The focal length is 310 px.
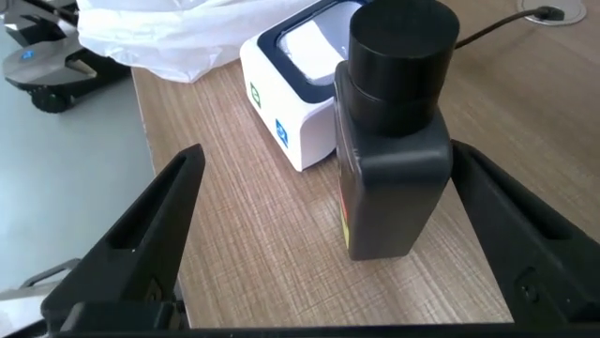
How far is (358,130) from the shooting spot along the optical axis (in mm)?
108

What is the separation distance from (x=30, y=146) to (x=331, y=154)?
164.3 cm

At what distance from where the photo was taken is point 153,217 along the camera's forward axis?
0.294ft

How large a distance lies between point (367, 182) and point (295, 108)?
0.095 meters

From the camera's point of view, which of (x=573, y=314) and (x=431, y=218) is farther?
(x=431, y=218)

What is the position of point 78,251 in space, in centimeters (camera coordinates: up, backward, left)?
(-28.3, -101.9, 74.3)

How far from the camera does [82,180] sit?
1.183 meters

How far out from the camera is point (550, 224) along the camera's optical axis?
0.257 feet

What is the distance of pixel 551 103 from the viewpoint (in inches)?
8.53

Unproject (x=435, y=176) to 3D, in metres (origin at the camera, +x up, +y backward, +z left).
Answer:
(-0.003, -0.102, -0.046)

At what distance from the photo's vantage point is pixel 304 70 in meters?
0.198

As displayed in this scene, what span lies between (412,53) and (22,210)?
154.0cm

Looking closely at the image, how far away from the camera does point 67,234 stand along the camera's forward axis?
41.94 inches

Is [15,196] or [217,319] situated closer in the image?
[217,319]

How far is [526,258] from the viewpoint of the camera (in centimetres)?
7.7

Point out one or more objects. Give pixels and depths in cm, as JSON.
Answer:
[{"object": "white barcode scanner", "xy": [300, 84], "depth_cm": 19.1}, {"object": "counter", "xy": [262, 226], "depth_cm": 19.4}, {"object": "dark pump bottle", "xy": [394, 178], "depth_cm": 10.2}]

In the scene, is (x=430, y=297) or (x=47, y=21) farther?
(x=47, y=21)

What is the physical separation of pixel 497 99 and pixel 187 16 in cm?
26.0
